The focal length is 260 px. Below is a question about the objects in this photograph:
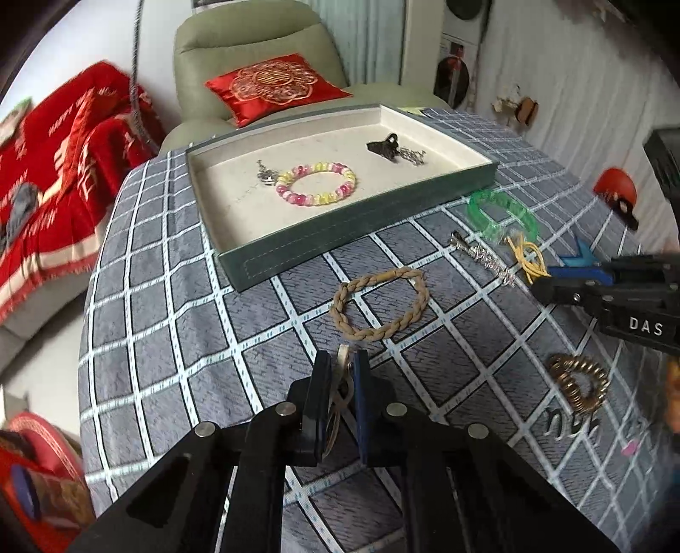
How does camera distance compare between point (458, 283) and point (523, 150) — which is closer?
point (458, 283)

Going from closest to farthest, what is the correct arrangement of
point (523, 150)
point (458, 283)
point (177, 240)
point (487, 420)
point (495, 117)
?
1. point (487, 420)
2. point (458, 283)
3. point (177, 240)
4. point (523, 150)
5. point (495, 117)

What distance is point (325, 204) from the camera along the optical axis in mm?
208

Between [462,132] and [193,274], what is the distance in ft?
1.52

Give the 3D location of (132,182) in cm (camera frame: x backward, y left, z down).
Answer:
(-25.9, 30.0, -15.5)

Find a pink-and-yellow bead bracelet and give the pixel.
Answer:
(317,184)

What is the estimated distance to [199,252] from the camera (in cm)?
18.1

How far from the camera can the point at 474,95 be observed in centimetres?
164.2

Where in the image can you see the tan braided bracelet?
(378,304)

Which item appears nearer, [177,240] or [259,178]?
[177,240]

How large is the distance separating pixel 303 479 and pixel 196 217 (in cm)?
22.0

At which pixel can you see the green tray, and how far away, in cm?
[340,230], 17.1 cm

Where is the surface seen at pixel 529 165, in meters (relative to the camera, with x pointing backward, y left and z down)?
(-0.321, -0.314, -0.211)

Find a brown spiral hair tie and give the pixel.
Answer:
(578, 381)

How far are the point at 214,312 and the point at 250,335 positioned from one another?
3.2cm

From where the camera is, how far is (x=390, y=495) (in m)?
0.09

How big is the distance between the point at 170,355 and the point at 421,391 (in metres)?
0.15

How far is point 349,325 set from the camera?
0.14m

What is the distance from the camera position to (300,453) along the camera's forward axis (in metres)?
0.07

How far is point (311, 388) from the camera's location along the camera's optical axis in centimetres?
9.0

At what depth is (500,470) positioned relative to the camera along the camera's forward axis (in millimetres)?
50
